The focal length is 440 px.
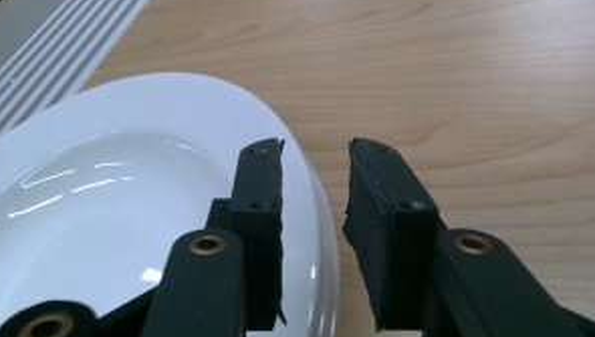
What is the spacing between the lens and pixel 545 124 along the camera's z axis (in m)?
0.188

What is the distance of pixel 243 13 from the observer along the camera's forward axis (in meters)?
0.329

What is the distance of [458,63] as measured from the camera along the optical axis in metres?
0.224

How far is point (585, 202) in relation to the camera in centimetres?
16.3

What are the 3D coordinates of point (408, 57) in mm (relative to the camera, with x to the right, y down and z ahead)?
(60, -61, 239)

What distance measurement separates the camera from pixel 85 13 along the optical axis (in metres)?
0.439

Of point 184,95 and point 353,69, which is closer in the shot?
point 184,95

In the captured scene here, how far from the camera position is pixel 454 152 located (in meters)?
0.193

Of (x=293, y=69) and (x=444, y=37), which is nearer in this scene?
(x=444, y=37)

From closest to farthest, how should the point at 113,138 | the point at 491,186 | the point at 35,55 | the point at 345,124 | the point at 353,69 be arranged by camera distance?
the point at 491,186 < the point at 113,138 < the point at 345,124 < the point at 353,69 < the point at 35,55

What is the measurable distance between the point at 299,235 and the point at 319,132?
0.330 ft

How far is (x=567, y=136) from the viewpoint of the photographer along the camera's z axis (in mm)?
181

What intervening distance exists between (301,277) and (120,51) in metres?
0.306

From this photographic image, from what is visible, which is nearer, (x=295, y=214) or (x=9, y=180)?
(x=295, y=214)

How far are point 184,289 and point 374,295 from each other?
38mm

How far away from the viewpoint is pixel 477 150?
191 millimetres

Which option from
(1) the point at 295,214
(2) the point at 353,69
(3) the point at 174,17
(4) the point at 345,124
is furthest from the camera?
(3) the point at 174,17

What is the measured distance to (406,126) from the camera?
21.1cm

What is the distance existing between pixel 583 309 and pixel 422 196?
0.101m

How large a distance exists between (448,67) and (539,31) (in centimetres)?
4.7

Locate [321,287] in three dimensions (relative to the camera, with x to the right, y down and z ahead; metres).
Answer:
(0.007, 0.033, 0.125)

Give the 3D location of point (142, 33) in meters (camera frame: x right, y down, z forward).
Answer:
(-0.134, -0.116, 0.367)

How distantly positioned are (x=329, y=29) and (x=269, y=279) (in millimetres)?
231
